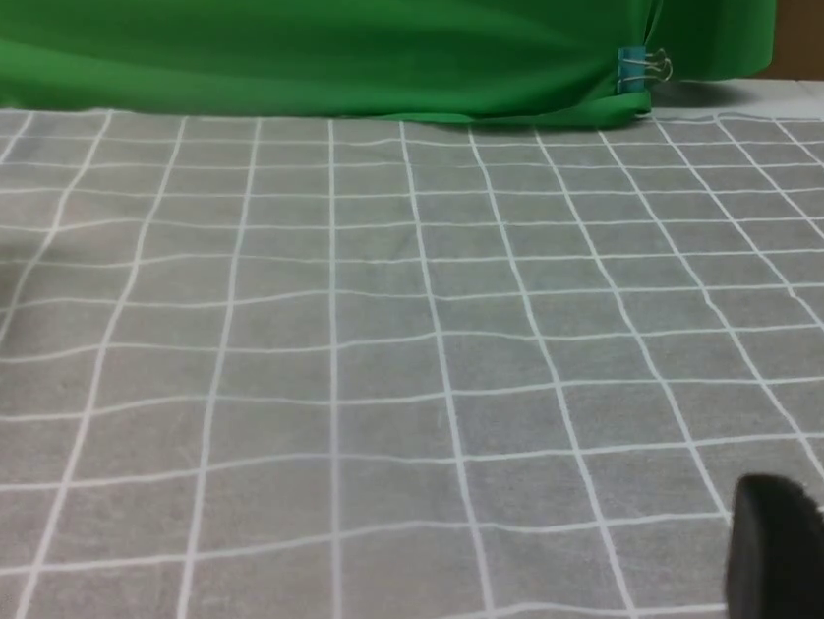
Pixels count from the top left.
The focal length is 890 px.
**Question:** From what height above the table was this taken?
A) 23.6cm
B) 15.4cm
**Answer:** A)

